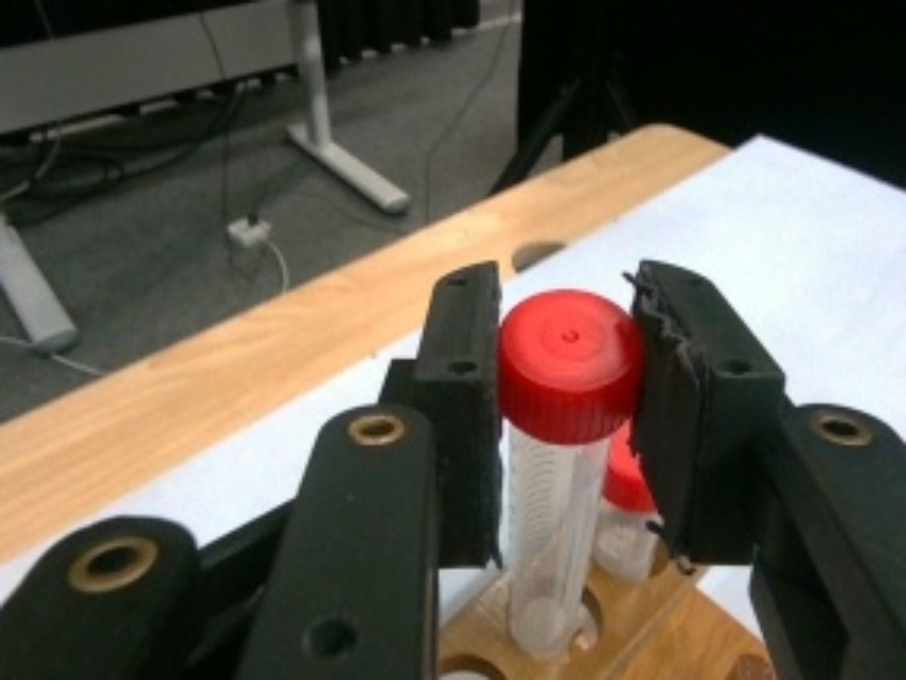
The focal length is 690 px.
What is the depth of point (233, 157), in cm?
178.8
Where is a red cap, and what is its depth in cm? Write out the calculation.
Position in the image: (570, 341)
Edges: (570, 290), (570, 443)
Size in pixels = 443 - 290 = 153 px
Actual size ≈ 2.1 cm
Depth = focal length · actual size / size in pixels = 690 · 2.1 / 153 = 9.5 cm
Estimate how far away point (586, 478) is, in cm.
10.1
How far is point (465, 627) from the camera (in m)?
0.162
